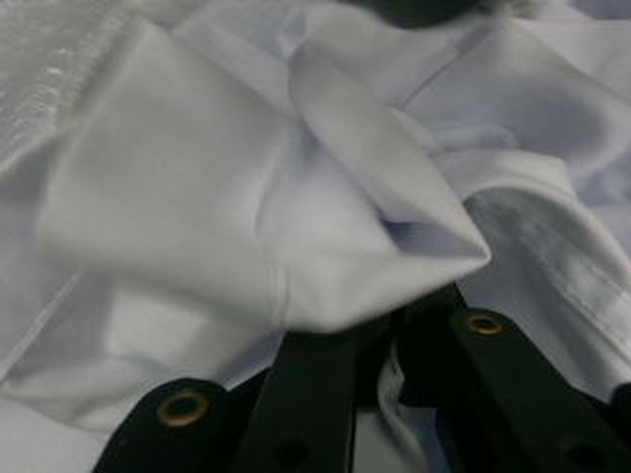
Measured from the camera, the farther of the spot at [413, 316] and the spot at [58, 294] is the spot at [58, 294].
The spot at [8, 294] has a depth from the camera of 6.5 inches.
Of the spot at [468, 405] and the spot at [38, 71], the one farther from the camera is the spot at [38, 71].
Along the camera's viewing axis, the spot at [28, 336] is 6.4 inches out.
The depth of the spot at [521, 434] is 2.0 inches.
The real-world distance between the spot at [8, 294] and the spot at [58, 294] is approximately 0.8 inches.
